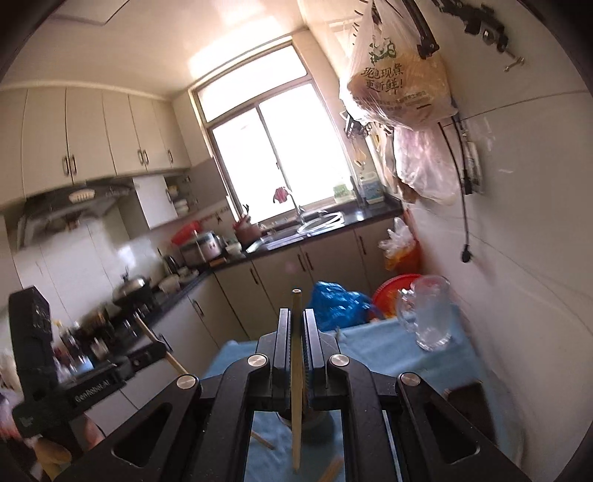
| more remote of the dark cup and pixel (426, 368) | Pixel (426, 368) |
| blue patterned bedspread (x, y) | Not found |
| pixel (159, 257) depth estimate | 1.8 metres |
